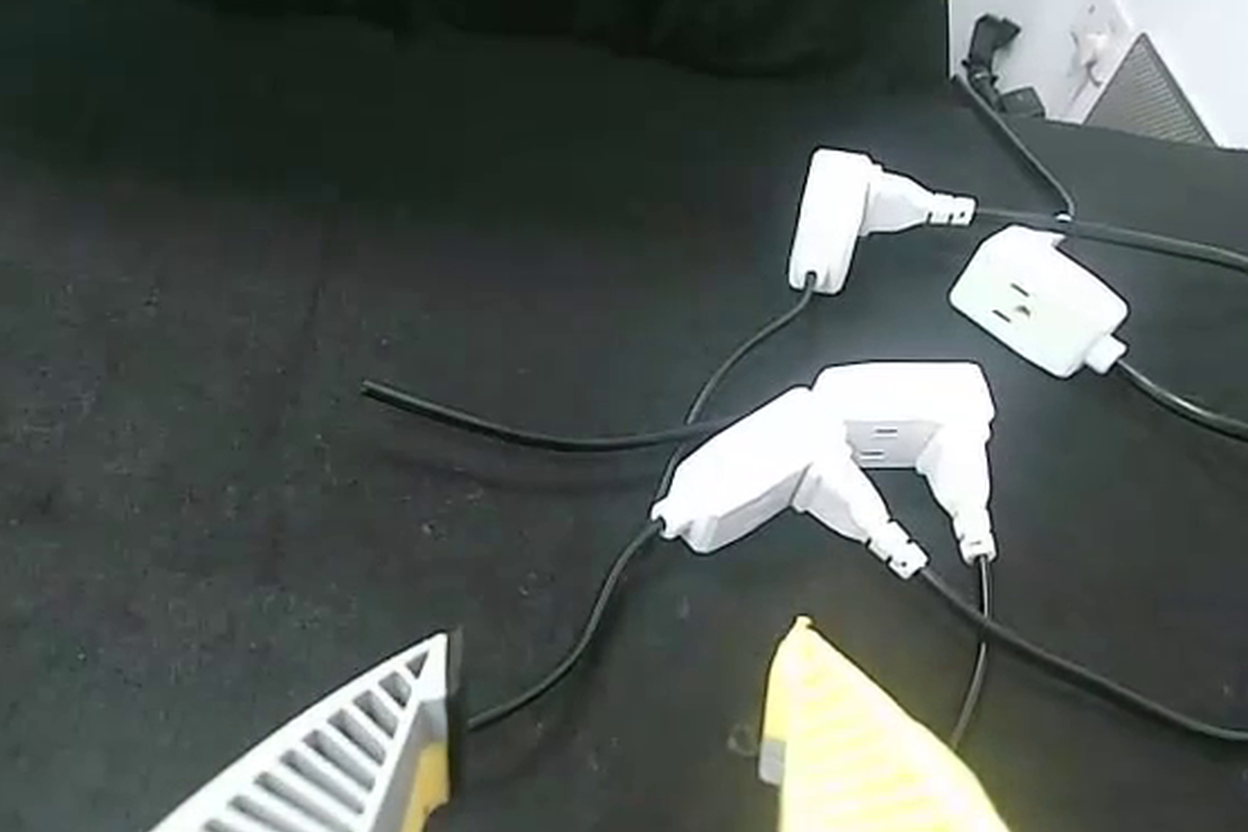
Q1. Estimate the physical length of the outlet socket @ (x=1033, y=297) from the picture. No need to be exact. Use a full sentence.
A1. Measured end to end, the outlet socket @ (x=1033, y=297) is approximately 6 centimetres.

